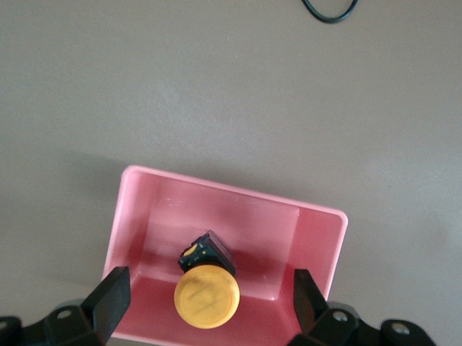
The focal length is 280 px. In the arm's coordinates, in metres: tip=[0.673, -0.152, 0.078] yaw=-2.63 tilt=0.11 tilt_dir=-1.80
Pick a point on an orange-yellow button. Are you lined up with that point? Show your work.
Orange-yellow button: pixel (206, 295)
Spot straight below the gripper: (214, 273)
Offset right in the image ≈ -0.005 m
Offset up in the image ≈ -0.012 m
Image right, in the arm's axes = (cos(yaw), sin(yaw)) = (cos(-2.63), sin(-2.63)) = (-0.872, -0.490)
Image up, in the arm's axes = (-sin(yaw), cos(yaw)) = (0.490, -0.872)
Move = offset right × image right + offset up × image up = -0.005 × (-0.872, -0.490) + (-0.012) × (0.490, -0.872) = (-0.002, 0.013) m
New position = tip + move = (0.673, -0.152) + (-0.002, 0.013) = (0.671, -0.139) m
Distance to move = √((-0.002)² + 0.013²) = 0.013 m
Lined up (within 0.02 m)? 0.013 < 0.02, so yes
